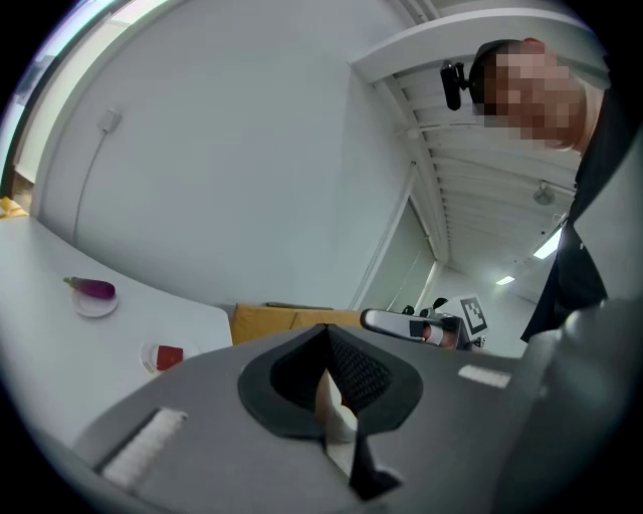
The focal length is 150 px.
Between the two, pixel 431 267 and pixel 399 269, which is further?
pixel 431 267

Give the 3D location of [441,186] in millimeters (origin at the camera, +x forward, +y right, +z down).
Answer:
(1785, 1762, -1028)

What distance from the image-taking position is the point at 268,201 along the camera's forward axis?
2.274 feet

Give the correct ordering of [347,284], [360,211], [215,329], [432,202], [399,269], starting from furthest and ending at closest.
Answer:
[399,269] > [432,202] > [347,284] > [360,211] > [215,329]

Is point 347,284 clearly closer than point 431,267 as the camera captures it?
Yes

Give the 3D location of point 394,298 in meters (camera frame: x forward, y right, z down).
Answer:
(2.881, 1.482, 0.886)

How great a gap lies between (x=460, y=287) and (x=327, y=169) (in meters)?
5.144

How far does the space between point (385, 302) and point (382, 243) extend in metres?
1.659

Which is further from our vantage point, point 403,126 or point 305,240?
point 403,126

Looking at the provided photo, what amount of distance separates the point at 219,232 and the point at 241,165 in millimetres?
316

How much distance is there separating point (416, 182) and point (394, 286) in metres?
1.819

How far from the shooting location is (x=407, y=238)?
2343mm

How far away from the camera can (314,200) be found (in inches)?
33.32

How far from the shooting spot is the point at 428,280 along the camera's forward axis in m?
4.192

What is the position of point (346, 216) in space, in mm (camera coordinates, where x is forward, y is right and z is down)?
(1041, 169, -278)

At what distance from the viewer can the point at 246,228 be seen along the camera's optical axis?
2.197ft

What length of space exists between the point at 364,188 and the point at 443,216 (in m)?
2.450

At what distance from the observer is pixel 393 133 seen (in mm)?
1079

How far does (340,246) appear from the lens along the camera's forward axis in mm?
1099

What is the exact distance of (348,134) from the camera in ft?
2.698

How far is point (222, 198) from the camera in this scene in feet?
1.857

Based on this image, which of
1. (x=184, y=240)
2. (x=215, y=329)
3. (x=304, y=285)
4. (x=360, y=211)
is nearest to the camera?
(x=215, y=329)

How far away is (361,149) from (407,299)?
377.0 centimetres
